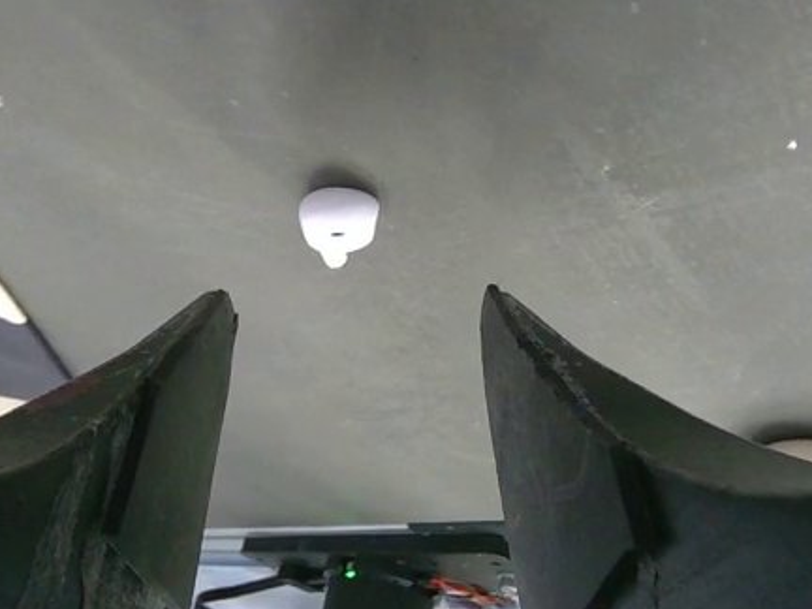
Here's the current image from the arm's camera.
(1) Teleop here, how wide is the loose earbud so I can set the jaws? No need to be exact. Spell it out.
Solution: two centimetres
